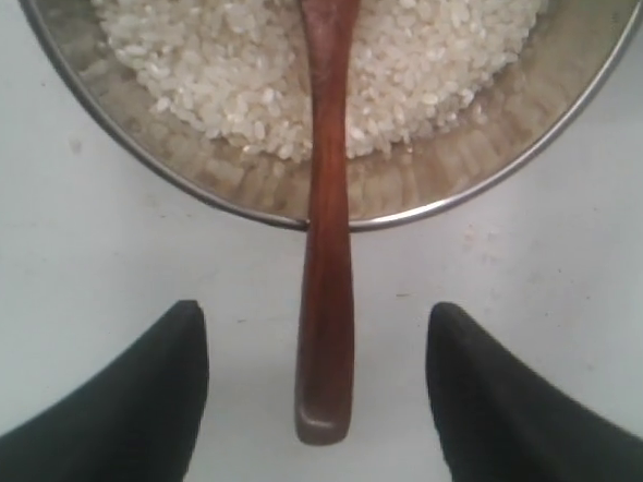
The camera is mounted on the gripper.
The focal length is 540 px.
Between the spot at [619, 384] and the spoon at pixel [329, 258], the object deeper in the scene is the spot at [619, 384].
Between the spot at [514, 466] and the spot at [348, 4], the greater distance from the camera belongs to the spot at [348, 4].
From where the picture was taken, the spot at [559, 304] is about 27 centimeters away.
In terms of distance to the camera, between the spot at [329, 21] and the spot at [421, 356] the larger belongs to the spot at [421, 356].
